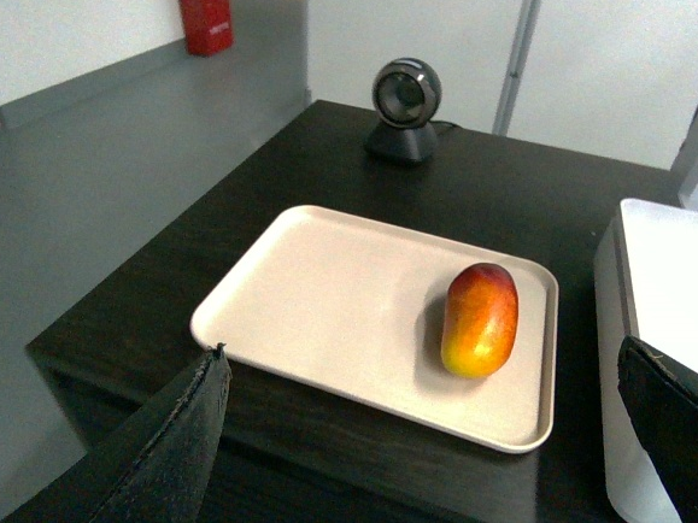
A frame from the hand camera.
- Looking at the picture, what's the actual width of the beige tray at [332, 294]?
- Roughly 30.1 centimeters.
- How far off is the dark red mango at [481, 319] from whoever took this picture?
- That's 37.7 centimeters.
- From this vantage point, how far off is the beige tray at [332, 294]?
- I'd say 45.9 centimeters.
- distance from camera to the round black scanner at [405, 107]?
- 63.6 centimeters.
